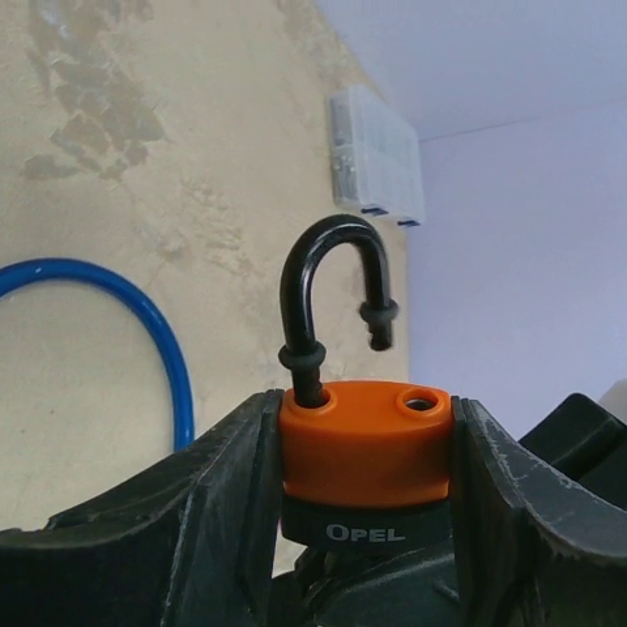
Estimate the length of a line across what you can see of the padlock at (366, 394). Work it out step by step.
Real size ≈ 8.0 cm
Edges: (366, 222), (366, 553)
Apparent size = 553 - 222 = 331 px
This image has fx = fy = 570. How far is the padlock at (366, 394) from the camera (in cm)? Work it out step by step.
Depth = focal length * real size / apparent size = 570 * 8.0 / 331 = 13.8 cm
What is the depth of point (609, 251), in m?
0.78
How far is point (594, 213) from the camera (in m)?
0.80
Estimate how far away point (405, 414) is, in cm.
13.3
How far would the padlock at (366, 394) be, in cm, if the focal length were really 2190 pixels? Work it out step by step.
Depth = focal length * real size / apparent size = 2190 * 8.0 / 331 = 52.9 cm
